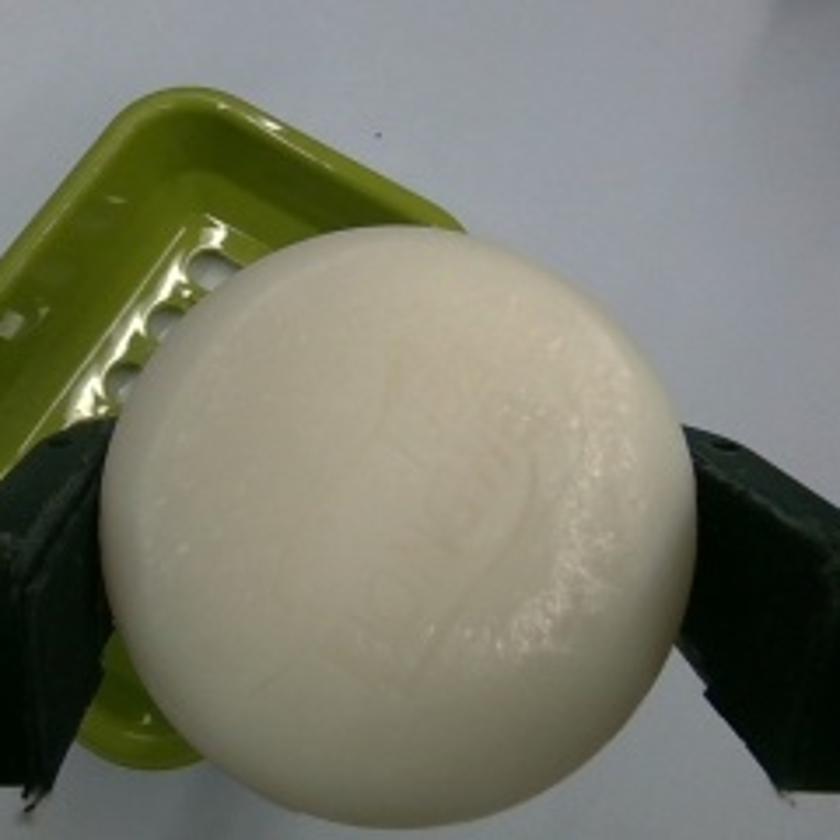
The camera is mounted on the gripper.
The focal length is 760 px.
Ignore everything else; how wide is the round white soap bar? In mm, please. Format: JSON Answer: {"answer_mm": 59}
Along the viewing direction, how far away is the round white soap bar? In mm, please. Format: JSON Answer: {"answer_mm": 73}
